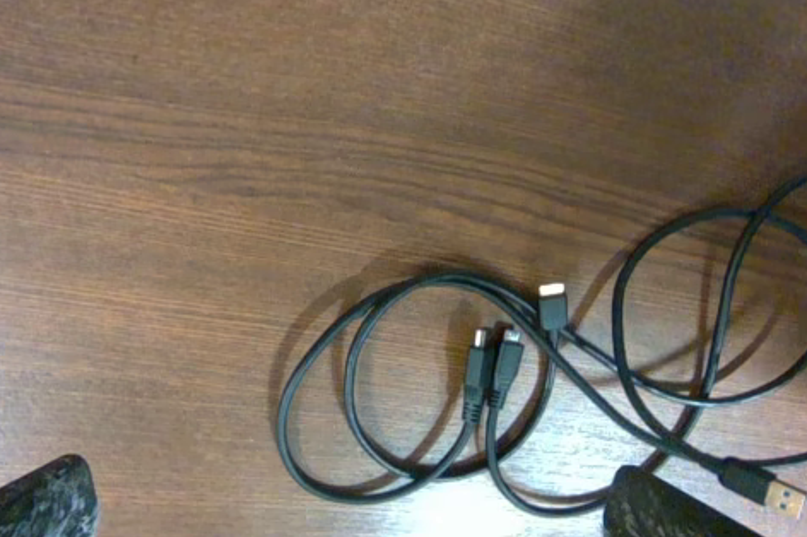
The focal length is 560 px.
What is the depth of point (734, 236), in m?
0.321
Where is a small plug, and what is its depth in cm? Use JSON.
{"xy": [510, 351], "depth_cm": 30.1}
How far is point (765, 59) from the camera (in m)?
0.300
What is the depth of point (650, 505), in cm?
8.5
